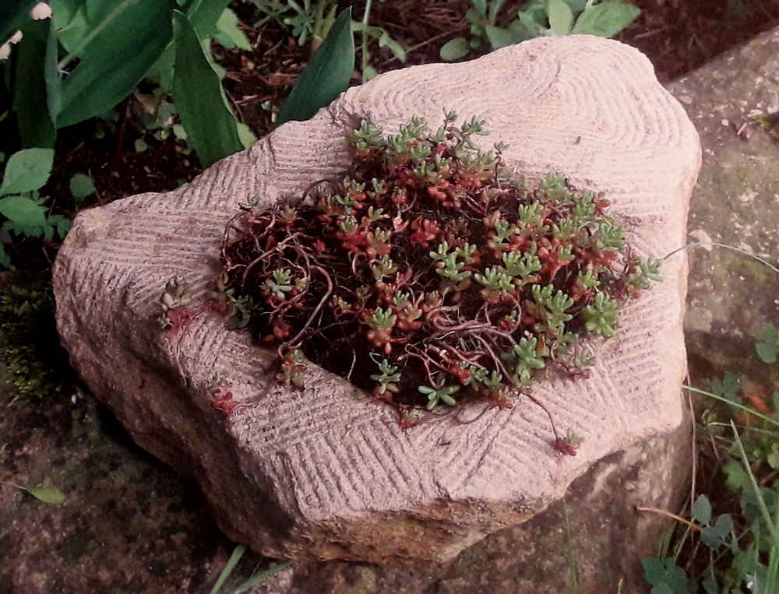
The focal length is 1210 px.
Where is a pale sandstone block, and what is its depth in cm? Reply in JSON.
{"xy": [335, 428], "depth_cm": 63.0}
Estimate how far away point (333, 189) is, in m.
0.691
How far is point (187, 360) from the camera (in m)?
0.656
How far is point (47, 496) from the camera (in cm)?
71.1
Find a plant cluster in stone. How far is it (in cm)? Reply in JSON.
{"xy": [431, 272], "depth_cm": 66.3}
